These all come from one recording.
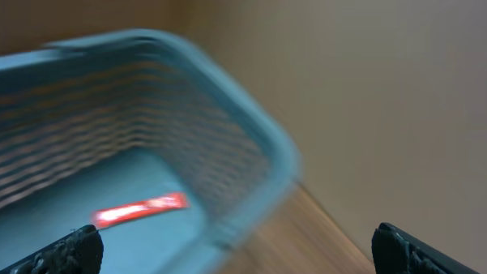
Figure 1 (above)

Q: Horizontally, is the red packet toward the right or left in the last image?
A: left
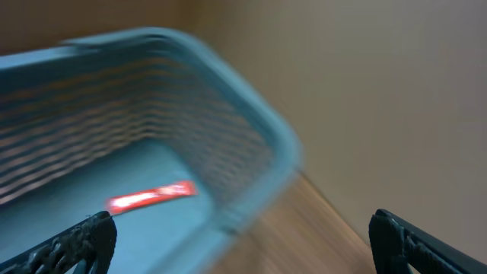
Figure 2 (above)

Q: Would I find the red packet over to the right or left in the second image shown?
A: left
